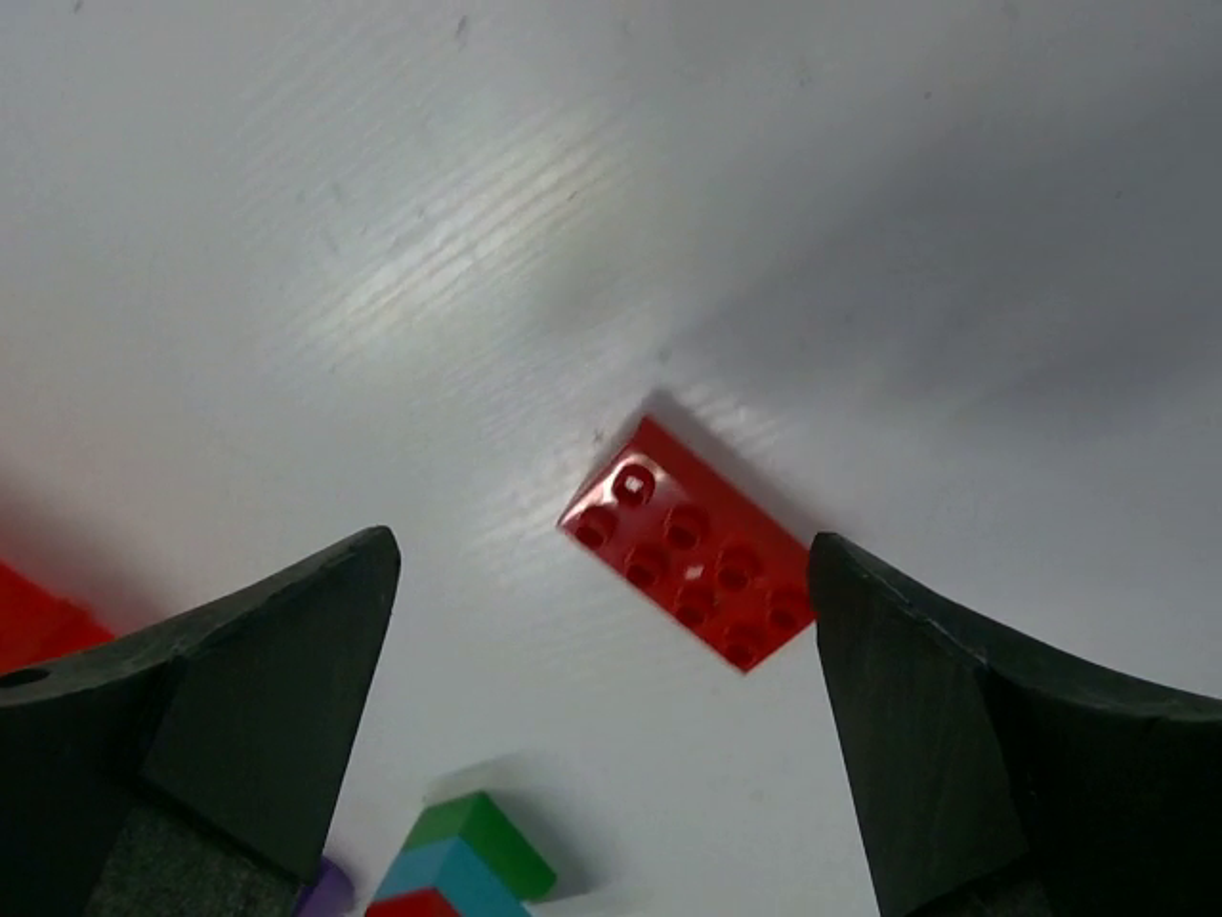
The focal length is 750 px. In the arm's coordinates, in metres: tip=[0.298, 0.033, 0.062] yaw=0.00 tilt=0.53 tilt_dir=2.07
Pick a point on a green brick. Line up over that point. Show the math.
Green brick: at (472, 820)
Where the gripper would land: (640, 481)
Gap right in the picture ≈ -0.062 m
Gap up in the picture ≈ -0.143 m
Picture right, in the arm's axes = (cos(yaw), sin(yaw)) = (cos(0.00), sin(0.00)) = (1.000, 0.000)
Picture up, in the arm's axes = (-sin(yaw), cos(yaw)) = (0.000, 1.000)
Move = gap right × picture right + gap up × picture up = -0.062 × (1.000, 0.000) + (-0.143) × (0.000, 1.000) = (-0.062, -0.143) m
Goal = tip + move = (0.298, 0.033) + (-0.062, -0.143) = (0.236, -0.110) m
Distance to move = √((-0.062)² + (-0.143)²) = 0.156 m
Already lined up (within 0.02 m)? 0.156 ≥ 0.02, so no
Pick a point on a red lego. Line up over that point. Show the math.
Red lego: at (663, 520)
Where the gripper would land: (640, 481)
Gap right in the picture ≈ 0.006 m
Gap up in the picture ≈ -0.010 m
Picture right, in the arm's axes = (cos(yaw), sin(yaw)) = (cos(0.00), sin(0.00)) = (1.000, 0.000)
Picture up, in the arm's axes = (-sin(yaw), cos(yaw)) = (0.000, 1.000)
Move = gap right × picture right + gap up × picture up = 0.006 × (1.000, 0.000) + (-0.010) × (0.000, 1.000) = (0.006, -0.010) m
Goal = tip + move = (0.298, 0.033) + (0.006, -0.010) = (0.304, 0.023) m
Distance to move = √(0.006² + (-0.010)²) = 0.012 m
Already lined up (within 0.02 m)? 0.012 < 0.02, so yes
